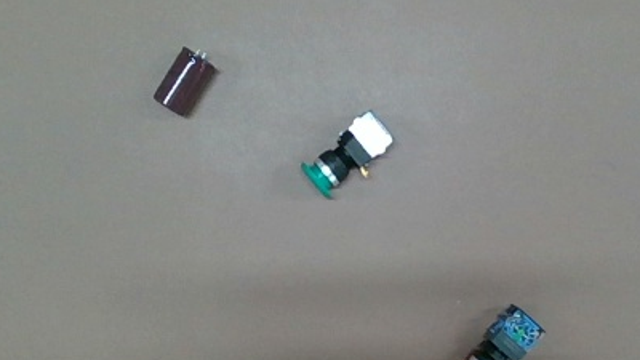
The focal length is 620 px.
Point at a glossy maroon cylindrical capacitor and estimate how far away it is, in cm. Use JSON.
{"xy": [191, 72], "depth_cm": 51.4}
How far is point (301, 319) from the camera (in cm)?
57.0
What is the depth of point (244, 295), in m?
0.566
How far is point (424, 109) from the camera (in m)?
0.548
